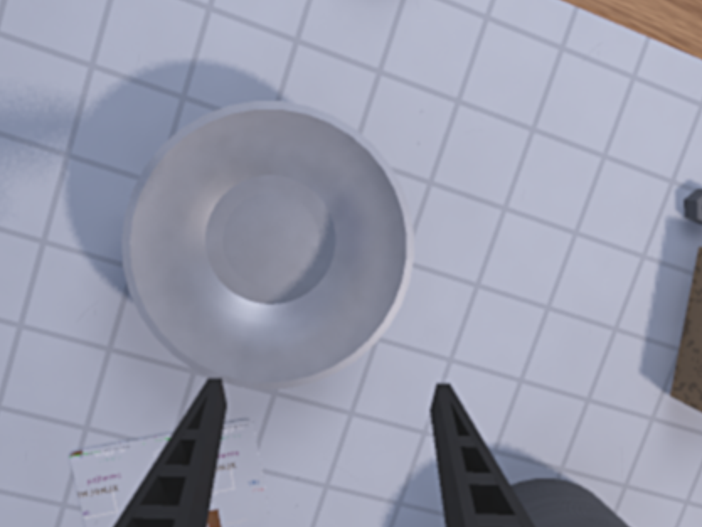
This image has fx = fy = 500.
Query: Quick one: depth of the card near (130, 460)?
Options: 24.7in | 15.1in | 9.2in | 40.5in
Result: 9.2in
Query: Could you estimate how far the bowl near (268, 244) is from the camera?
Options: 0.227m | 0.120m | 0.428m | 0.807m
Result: 0.227m
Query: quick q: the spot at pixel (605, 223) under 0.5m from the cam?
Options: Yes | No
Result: Yes
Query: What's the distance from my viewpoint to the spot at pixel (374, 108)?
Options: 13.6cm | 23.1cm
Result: 23.1cm
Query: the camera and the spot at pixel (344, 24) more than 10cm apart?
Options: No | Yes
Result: Yes
